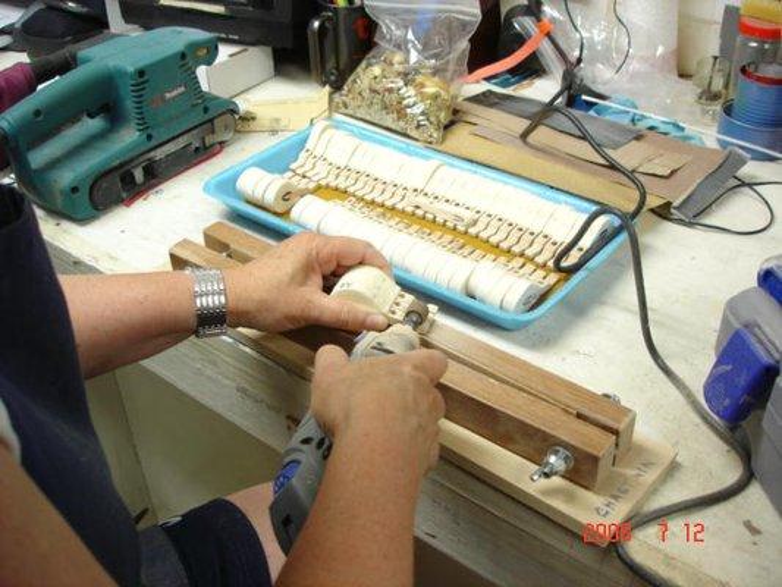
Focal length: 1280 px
What distance is the wristwatch from the camera at? Reply in plain English.
Looks like 1190 mm.
Tell me how far into the scene pixel (732, 451) sits, measured from the camera. Reply in plain English.
I'd say 1079 mm.
How long would a straight line from the wristwatch near (209, 301) to the wooden board near (474, 445) be? Reply in plain English.
I'd say 288 mm.
Which one is more distant from the lens: the wooden clamp block near (492, 408) or pixel (685, 225)? Reply in plain English.
Pixel (685, 225) lies farther out.
Please report the distance between the lens and the wooden board near (474, 445). Reply in plain English.
It's about 1088 mm away.
Figure out the depth difference between pixel (536, 226) and the closer pixel (546, 487)
Reply in plain English.
273 mm, approximately.
